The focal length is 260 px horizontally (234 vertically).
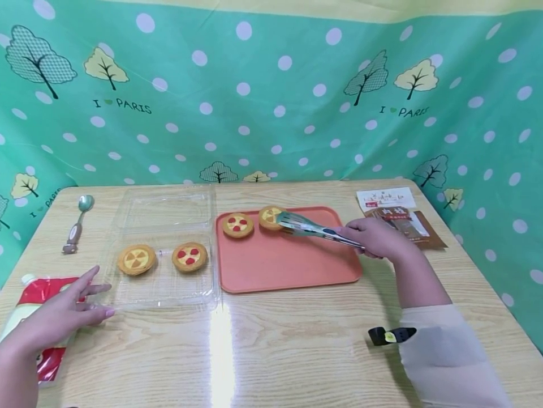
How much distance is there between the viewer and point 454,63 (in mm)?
551

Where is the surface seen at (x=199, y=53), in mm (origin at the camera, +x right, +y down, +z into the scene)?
(-127, -291, 452)

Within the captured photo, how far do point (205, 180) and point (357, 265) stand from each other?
447 mm

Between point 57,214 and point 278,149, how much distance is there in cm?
57.7

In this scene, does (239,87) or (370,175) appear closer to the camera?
(239,87)

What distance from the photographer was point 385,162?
75.1 centimetres

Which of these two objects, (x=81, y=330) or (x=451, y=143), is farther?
(x=451, y=143)

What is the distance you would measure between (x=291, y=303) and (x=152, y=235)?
34.5 cm

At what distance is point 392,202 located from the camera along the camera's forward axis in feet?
2.376

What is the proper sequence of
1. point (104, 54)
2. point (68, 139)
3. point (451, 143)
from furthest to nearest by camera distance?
point (451, 143) → point (68, 139) → point (104, 54)

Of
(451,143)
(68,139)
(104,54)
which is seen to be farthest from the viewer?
(451,143)

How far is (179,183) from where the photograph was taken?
71.3 cm

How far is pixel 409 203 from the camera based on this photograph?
28.32 inches

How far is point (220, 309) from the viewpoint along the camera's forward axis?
19.69 inches

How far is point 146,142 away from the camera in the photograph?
23.16 inches

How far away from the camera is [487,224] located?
583mm

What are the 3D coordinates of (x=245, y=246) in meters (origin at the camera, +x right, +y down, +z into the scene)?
(-0.059, 0.107, 0.592)

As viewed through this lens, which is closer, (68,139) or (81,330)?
(81,330)

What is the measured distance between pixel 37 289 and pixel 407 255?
67.6cm

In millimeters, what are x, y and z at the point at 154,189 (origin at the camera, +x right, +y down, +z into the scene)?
(-321, -45, 692)

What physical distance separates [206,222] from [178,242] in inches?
3.31

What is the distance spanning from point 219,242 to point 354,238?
0.929 ft

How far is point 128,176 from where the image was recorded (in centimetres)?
67.4
